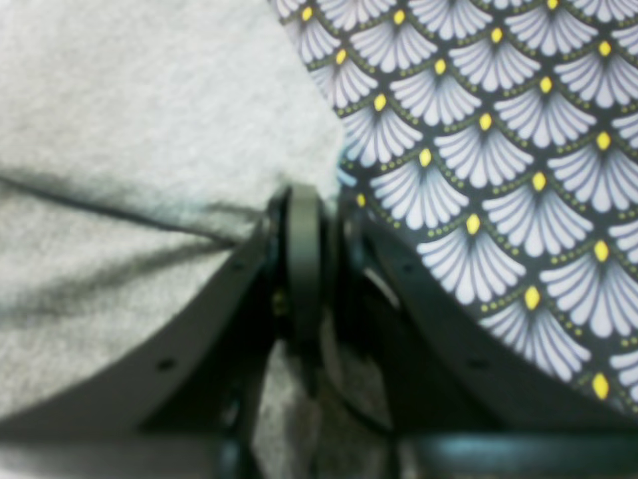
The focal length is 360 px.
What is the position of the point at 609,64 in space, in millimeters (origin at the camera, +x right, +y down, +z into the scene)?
(104, -62, 127)

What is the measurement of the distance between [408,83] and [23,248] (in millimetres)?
141

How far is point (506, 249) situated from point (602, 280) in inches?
1.12

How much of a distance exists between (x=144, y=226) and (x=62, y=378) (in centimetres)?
5.0

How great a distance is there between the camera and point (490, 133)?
12.4 cm

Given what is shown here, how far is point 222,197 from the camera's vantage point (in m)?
0.115

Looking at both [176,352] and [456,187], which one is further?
[456,187]

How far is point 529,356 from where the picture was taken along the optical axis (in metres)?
0.102

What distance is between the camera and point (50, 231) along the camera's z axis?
12.0cm

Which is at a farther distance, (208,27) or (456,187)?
(208,27)

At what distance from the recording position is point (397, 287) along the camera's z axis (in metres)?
0.075

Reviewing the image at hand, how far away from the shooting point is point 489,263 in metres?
0.111

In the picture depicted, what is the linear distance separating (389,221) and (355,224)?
0.025 metres

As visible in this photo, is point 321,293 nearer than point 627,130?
Yes

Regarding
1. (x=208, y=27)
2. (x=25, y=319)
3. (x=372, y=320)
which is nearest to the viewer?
(x=372, y=320)

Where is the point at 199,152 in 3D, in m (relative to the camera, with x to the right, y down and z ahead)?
(-0.040, -0.029, 0.123)

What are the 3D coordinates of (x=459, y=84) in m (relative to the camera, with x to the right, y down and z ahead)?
(0.051, -0.056, 0.130)

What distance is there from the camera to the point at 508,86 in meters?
0.128

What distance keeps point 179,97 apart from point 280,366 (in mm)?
104

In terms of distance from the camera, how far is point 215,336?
6.5 cm

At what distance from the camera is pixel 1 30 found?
165mm

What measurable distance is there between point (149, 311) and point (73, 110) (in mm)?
88

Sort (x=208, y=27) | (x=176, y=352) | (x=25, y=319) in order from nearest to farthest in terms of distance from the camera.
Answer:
(x=176, y=352), (x=25, y=319), (x=208, y=27)
